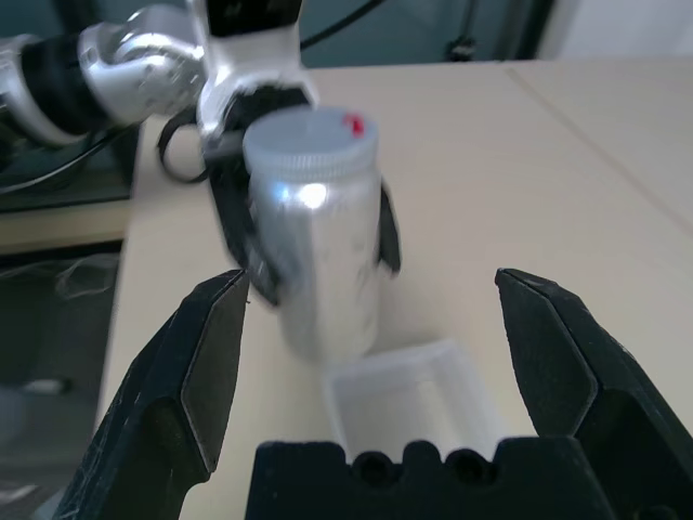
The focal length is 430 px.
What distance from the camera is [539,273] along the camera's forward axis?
15.82 inches

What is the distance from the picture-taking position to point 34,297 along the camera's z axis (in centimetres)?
127.1

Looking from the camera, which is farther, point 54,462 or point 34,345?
point 34,345

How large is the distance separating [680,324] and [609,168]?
253mm

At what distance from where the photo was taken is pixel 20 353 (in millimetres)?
1141

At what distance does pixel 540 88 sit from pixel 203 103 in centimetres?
66.5

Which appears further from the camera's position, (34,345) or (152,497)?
(34,345)

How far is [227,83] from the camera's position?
0.24 m

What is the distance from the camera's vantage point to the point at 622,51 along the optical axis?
1.41 metres

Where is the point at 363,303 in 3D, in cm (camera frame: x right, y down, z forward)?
(1.2, 2.1, 20.5)

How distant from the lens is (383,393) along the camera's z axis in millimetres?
314

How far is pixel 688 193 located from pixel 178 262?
0.58m

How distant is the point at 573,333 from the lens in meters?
0.09

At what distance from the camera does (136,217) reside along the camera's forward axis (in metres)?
0.45

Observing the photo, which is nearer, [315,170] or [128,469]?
[128,469]

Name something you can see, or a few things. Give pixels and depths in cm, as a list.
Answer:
- bottle (314, 237): 16.7 cm
- box (406, 406): 30.9 cm

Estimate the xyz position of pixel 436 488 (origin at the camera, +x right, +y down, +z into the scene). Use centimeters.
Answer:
(1.3, 3.0, 5.6)

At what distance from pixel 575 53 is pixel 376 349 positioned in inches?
61.06
